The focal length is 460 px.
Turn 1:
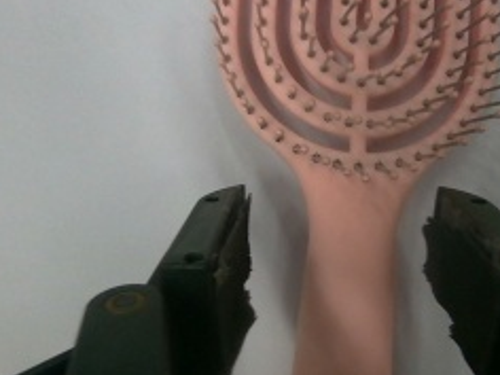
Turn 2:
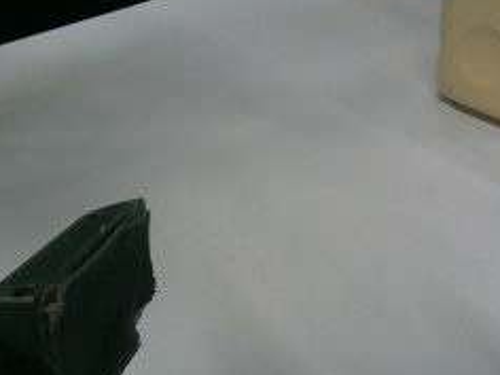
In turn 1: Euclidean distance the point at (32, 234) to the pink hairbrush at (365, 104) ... 9.6 cm
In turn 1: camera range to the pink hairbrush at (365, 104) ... 10.7 cm
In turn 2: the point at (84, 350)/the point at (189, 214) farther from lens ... the point at (189, 214)
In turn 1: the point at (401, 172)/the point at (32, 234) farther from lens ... the point at (32, 234)
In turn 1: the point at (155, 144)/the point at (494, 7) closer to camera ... the point at (494, 7)
